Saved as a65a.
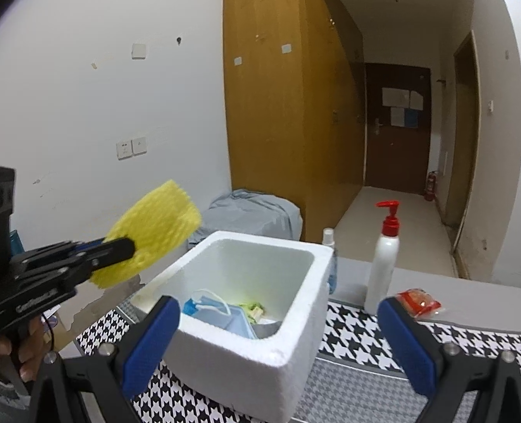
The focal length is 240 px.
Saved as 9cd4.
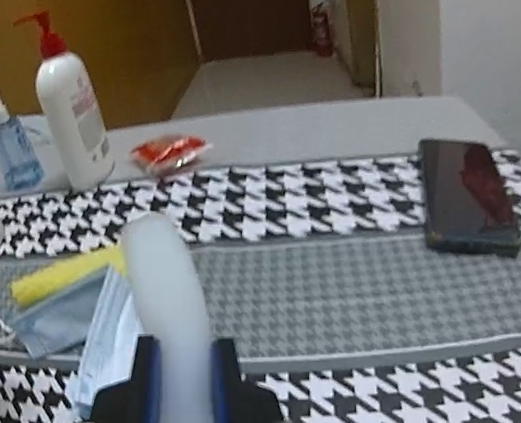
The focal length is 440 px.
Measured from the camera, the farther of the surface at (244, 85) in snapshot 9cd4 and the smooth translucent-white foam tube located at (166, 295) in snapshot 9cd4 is the surface at (244, 85) in snapshot 9cd4.
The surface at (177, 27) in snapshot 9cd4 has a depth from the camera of 318.3cm.
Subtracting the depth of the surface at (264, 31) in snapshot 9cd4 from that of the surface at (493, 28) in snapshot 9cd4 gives -255.6cm.
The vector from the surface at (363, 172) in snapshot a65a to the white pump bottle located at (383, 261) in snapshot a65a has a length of 358.7cm.
